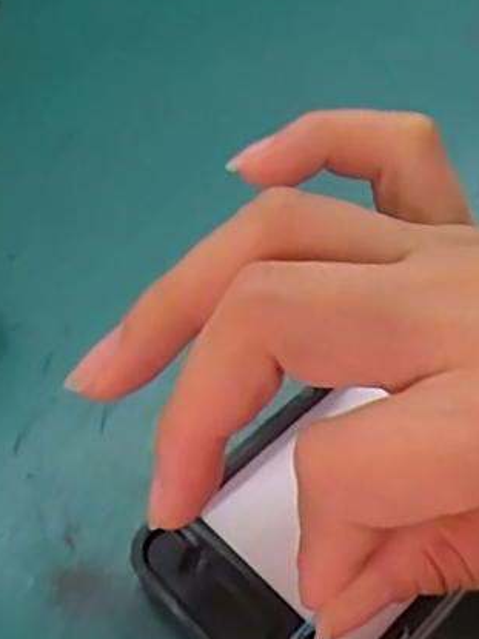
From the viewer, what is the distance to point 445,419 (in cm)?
13.9

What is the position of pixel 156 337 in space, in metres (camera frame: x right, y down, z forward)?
(-0.016, 0.004, 0.166)

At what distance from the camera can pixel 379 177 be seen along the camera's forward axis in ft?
0.597

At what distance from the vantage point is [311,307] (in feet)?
0.488

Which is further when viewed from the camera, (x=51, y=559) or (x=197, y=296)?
(x=51, y=559)

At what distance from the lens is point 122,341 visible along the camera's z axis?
6.59 inches

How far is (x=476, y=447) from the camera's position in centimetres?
13.6

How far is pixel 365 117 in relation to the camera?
0.180 metres

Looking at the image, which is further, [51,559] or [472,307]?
[51,559]

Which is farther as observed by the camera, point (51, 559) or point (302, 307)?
point (51, 559)

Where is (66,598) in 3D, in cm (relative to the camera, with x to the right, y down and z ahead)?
(-3.7, 6.1, 19.3)

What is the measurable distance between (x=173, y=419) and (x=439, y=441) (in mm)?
49

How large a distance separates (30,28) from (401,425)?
265mm

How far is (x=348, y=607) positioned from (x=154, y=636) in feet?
0.148

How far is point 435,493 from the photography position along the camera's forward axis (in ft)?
0.457

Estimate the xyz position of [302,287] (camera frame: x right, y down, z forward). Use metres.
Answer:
(0.011, -0.006, 0.149)

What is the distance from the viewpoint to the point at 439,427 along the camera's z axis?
13.9 cm

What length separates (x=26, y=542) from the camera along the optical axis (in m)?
0.201
